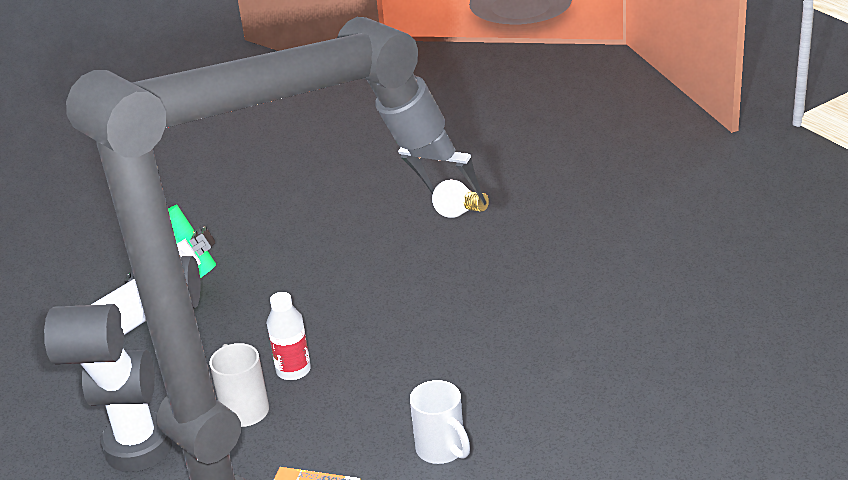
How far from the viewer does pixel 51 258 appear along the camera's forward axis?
2.23 meters

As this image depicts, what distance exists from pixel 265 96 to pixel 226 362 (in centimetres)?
51.4

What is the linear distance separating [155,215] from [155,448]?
1.602 ft

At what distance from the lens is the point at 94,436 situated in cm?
185.4

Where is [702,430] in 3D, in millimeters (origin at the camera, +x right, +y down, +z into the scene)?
(374, 256, 1765)

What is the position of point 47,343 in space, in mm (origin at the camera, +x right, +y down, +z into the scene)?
(-455, 125, 1588)

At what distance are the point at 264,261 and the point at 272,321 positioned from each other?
0.31 metres

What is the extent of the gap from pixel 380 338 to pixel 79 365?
457 millimetres

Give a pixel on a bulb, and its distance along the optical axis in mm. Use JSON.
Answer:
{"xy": [456, 199], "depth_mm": 1798}

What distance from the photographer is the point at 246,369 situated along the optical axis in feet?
6.13

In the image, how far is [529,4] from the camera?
9.337 feet

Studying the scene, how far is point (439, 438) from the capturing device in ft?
5.67

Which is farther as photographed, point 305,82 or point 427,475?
point 427,475

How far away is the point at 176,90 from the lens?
1382 mm

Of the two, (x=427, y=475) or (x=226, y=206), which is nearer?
(x=427, y=475)

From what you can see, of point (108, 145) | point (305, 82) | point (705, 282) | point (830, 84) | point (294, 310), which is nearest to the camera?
point (108, 145)

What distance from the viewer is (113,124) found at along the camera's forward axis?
4.305 ft

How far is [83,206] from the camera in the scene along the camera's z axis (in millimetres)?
2353
